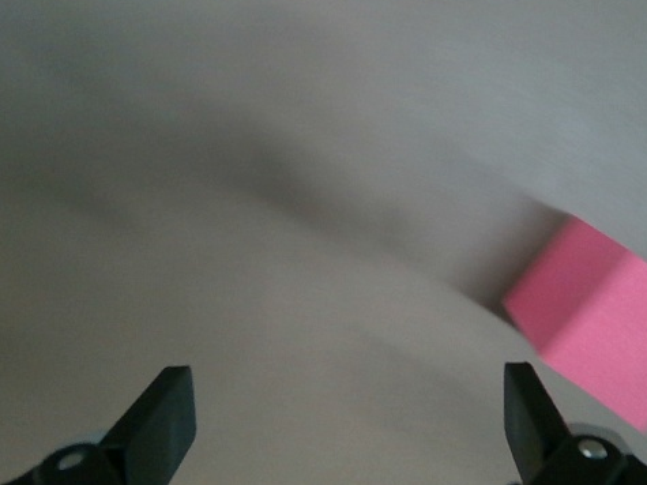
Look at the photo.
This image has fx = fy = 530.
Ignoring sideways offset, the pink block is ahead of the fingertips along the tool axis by 0.055 m.
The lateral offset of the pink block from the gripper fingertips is 0.106 m to the right.
